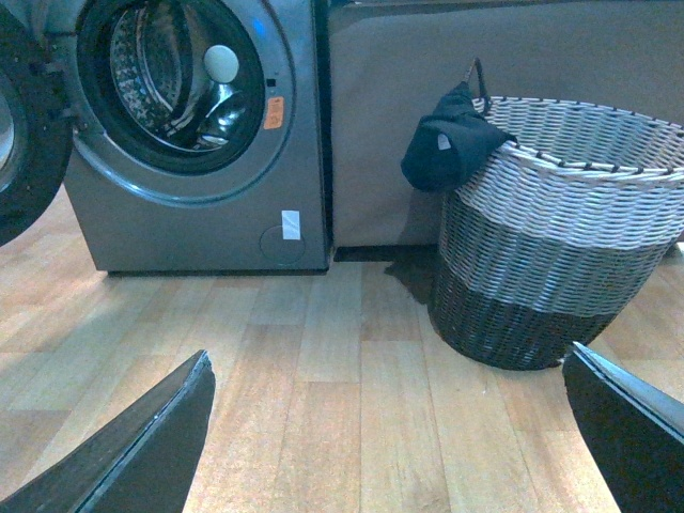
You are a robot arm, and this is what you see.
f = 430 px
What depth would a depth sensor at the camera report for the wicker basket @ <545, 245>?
65.4 centimetres

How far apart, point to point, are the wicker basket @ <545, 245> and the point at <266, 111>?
58.6 centimetres

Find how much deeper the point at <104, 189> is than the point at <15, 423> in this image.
22.7 centimetres

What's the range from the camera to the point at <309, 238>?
102.0 centimetres

